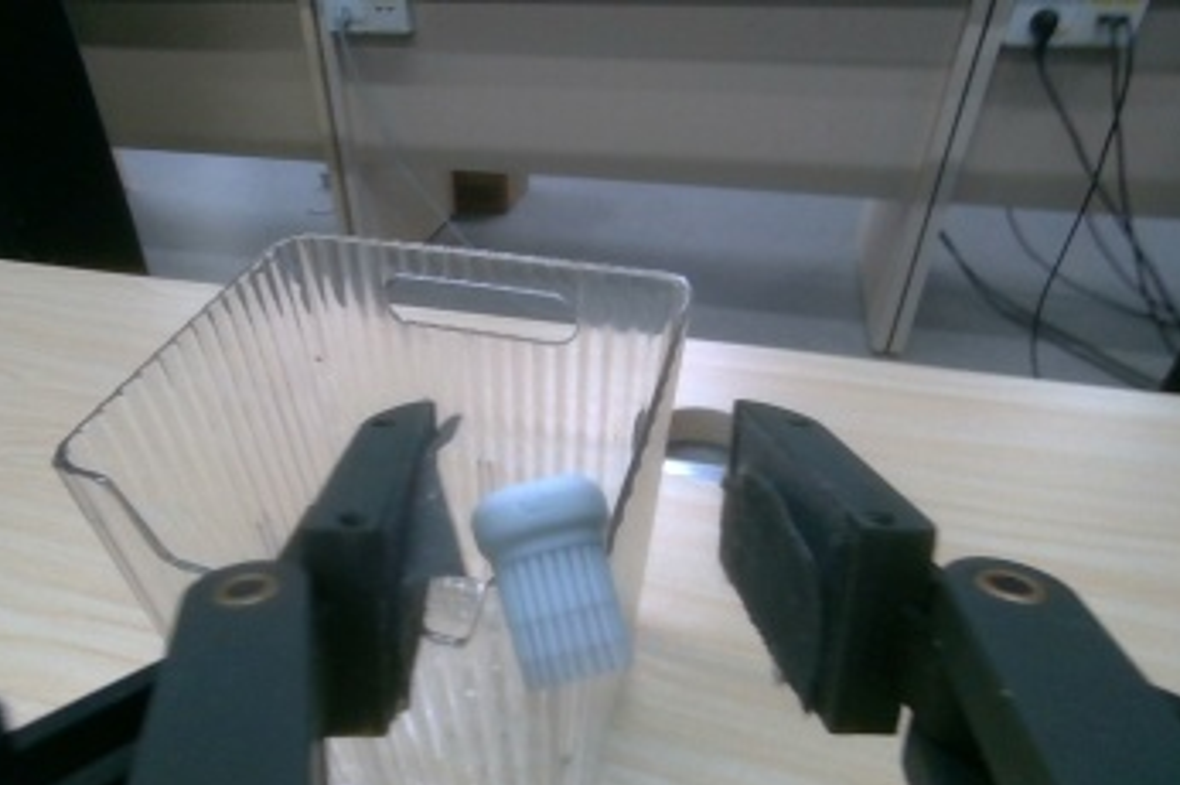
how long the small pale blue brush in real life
1.6 cm

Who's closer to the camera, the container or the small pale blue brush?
the small pale blue brush

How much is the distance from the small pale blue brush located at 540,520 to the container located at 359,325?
15.9 cm

